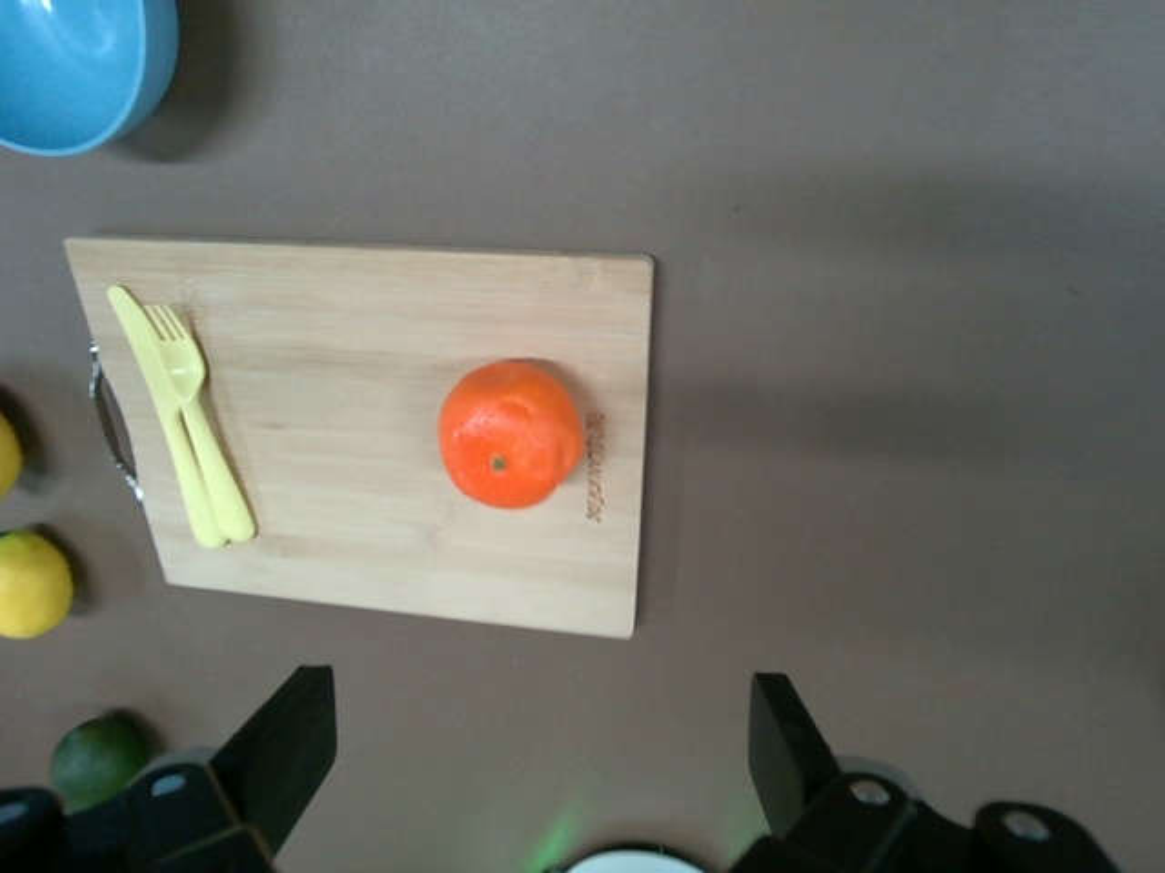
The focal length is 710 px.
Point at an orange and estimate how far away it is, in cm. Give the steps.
Position in the image: (510, 433)
Edges: (480, 368), (539, 501)
Size in pixels = √((539 - 480)² + (501 - 368)²) = 145 px
Real size ≈ 7.4 cm
Depth = focal length × real size / size in pixels = 710 × 7.4 / 145 = 36.2 cm
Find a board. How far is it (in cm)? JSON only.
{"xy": [366, 364], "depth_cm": 39.8}
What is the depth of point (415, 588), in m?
0.47
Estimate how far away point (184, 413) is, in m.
0.42
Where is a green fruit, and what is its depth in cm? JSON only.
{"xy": [97, 753], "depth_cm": 55.6}
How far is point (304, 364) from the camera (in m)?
0.40
